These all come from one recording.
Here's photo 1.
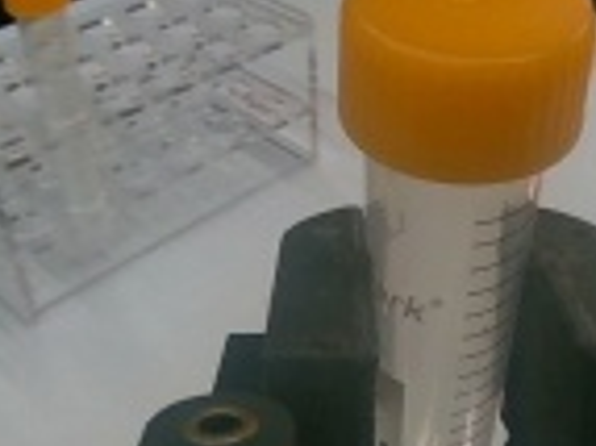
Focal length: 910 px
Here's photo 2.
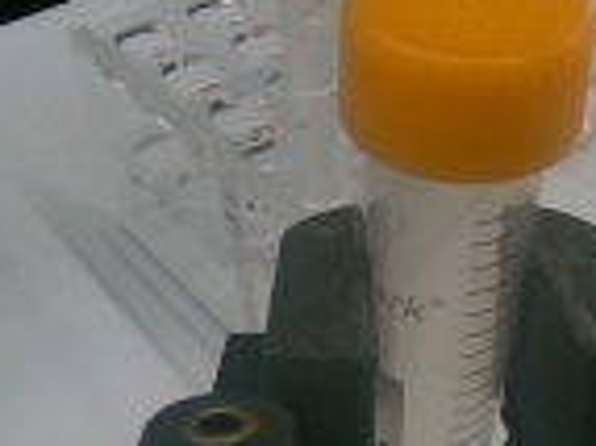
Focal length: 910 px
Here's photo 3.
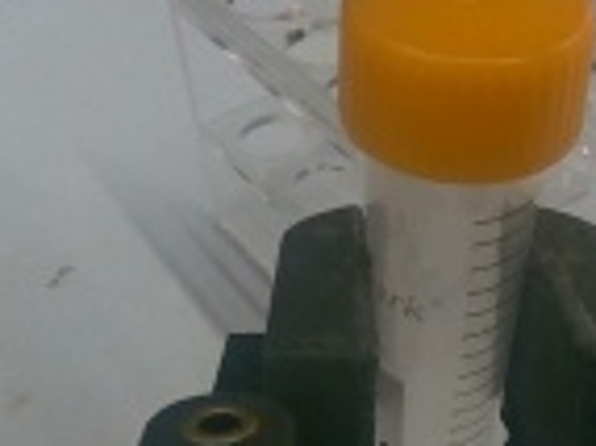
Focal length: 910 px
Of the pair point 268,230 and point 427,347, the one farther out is point 268,230.
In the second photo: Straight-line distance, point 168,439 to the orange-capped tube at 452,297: 2.9cm.
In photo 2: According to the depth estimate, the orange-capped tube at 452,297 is 8.1cm from the camera.
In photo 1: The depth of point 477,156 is 6.8cm.
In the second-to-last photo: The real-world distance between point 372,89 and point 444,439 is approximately 4.5cm.
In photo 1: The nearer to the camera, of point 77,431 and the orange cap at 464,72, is the orange cap at 464,72.
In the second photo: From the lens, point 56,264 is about 30.4cm away.
